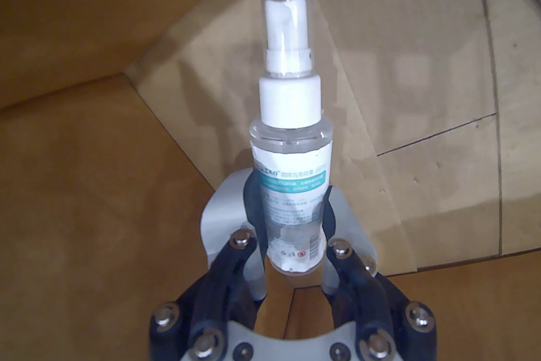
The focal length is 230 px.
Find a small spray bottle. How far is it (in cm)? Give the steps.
Location: (291, 137)
Endpoints: (249, 132), (332, 132)
Apparent span = 332 − 249 = 83 px
Actual span ≈ 3.9 cm
Distance from the camera = focal length × actual span ÷ apparent span = 230 × 3.9 ÷ 83 = 10.8 cm
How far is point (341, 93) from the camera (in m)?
0.118
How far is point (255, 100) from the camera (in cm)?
12.7
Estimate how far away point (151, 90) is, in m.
0.133
